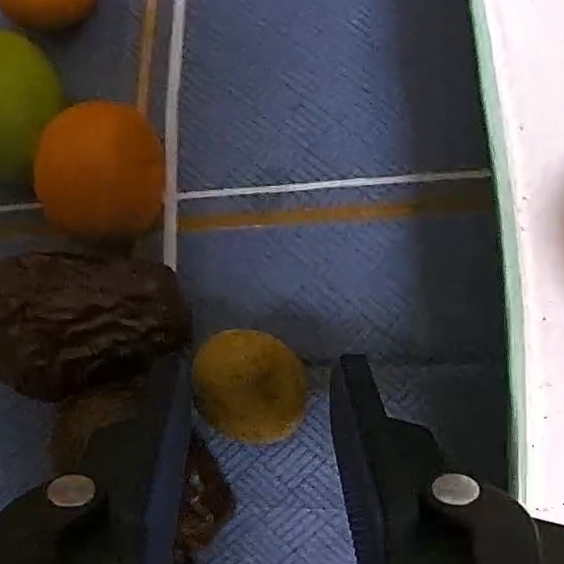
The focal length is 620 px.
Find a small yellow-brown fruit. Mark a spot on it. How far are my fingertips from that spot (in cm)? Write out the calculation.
Where the fingertips would meet: pixel (258, 384), depth: about 12.9 cm
Small yellow-brown fruit: pixel (249, 385), depth: about 12.5 cm
Ahead = object depth - fingertip depth = 12.5 - 12.9 = -0.4 cm
Right of the fingertips: about -0.2 cm
Down from the fingertips: about -0.1 cm
Total distance = sqrt(ahead^2 + right^2 + down^2) = sqrt((-0.4)^2 + (-0.2)^2 + (-0.1)^2) = 0.5 cm
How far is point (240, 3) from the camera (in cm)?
17.2
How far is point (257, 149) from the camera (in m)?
0.160
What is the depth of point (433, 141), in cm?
14.6
